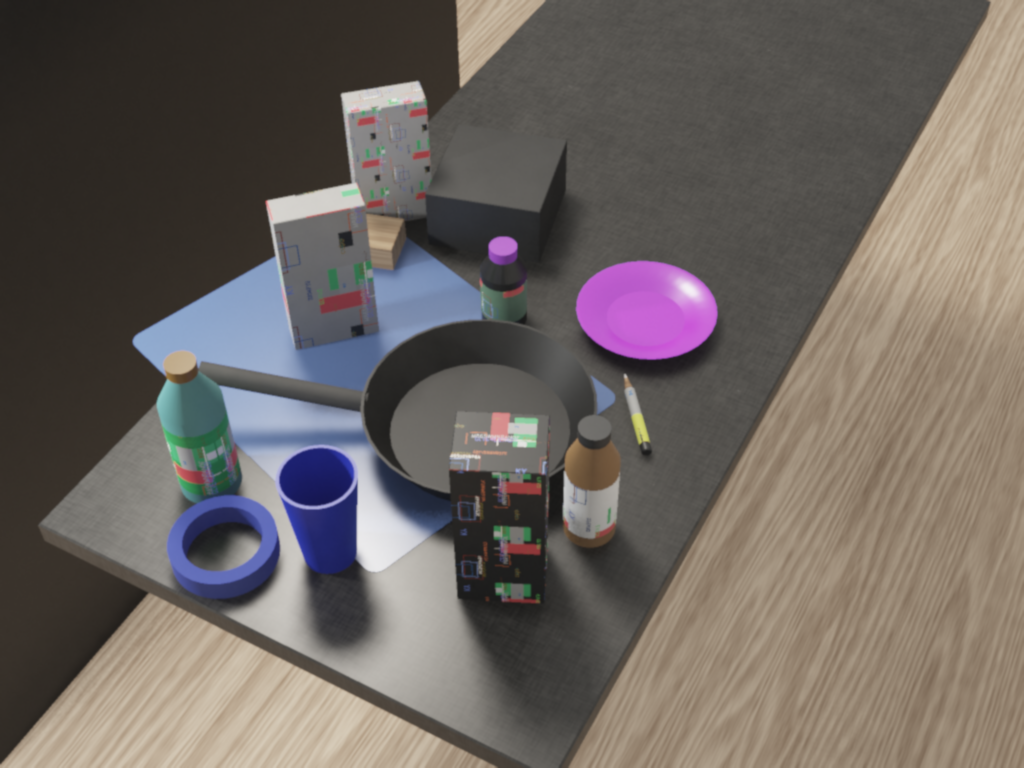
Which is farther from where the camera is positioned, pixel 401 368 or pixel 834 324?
pixel 834 324

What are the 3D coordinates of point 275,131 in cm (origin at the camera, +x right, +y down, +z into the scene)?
(-36.2, -38.6, 208.9)

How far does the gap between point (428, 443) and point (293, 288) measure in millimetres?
218

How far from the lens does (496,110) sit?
5.888 ft

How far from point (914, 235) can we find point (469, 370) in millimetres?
1637

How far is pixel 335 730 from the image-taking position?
206.1 centimetres

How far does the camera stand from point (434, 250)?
1.608m

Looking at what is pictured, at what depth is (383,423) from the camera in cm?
140.3

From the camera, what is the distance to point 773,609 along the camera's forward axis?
2202 mm

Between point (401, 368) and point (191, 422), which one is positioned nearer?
point (191, 422)

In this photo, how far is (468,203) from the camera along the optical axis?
1551 mm

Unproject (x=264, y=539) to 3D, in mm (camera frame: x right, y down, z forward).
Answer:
(-235, 147, 1294)

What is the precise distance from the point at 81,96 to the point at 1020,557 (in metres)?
1.627

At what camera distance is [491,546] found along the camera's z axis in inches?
47.62

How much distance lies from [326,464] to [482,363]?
27.0 centimetres

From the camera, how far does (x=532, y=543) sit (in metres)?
1.202

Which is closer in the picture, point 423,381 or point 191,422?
point 191,422
